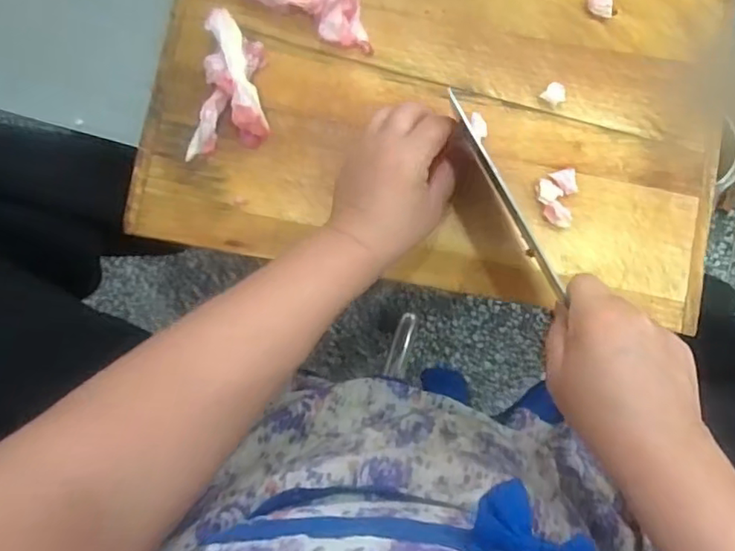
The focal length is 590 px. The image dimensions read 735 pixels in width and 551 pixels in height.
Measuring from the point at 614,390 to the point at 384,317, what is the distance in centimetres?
65.4

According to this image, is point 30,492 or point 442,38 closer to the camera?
point 30,492

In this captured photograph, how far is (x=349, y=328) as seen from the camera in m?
0.97

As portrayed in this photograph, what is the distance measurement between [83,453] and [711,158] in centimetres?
47.1

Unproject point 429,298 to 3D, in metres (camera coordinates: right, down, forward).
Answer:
(0.106, 0.032, 0.962)

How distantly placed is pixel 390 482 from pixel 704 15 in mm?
455

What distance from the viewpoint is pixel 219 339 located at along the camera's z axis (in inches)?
13.43

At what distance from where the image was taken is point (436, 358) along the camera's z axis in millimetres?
975

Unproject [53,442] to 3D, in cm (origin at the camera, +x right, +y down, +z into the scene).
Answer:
(-13.6, 7.0, 30.0)

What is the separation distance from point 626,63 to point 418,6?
186 millimetres

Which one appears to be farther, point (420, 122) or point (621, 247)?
point (621, 247)

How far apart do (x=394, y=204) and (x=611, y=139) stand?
0.668 feet

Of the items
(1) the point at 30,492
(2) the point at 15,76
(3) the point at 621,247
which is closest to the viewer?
(1) the point at 30,492

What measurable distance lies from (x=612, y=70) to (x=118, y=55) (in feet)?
2.11

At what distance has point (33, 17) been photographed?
2.349ft

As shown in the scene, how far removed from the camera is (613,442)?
0.32 meters

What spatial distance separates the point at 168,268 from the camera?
1008 mm

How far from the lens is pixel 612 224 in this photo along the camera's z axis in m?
0.47

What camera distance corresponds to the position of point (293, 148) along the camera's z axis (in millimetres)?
493

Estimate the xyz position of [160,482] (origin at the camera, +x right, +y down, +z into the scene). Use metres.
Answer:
(-0.094, 0.094, 0.314)

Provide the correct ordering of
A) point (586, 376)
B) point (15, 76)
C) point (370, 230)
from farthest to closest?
point (15, 76) > point (370, 230) > point (586, 376)

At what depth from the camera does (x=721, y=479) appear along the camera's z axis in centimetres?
30.9

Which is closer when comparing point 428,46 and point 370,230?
point 370,230
